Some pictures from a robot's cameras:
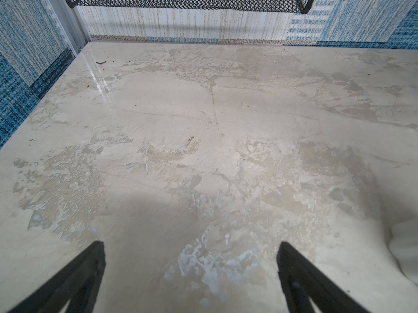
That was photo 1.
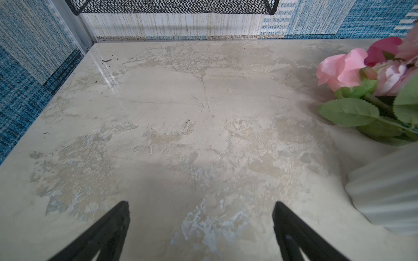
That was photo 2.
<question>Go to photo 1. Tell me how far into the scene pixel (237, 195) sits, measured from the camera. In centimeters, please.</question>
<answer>The estimated depth of pixel (237, 195) from the camera is 17.7 cm.</answer>
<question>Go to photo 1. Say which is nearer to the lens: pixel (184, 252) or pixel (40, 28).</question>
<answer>Of pixel (184, 252) and pixel (40, 28), the camera is closer to pixel (184, 252).</answer>
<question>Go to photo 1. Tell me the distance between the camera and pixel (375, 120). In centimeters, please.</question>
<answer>The depth at pixel (375, 120) is 24.3 cm.</answer>
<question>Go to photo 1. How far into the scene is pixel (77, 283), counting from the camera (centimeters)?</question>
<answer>Pixel (77, 283) appears at a camera distance of 6.6 cm.</answer>
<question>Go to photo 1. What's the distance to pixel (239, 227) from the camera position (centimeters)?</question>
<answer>Pixel (239, 227) sits 16.1 cm from the camera.</answer>
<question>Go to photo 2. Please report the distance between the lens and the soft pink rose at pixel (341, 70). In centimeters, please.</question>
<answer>The soft pink rose at pixel (341, 70) has a depth from the camera of 17.9 cm.</answer>
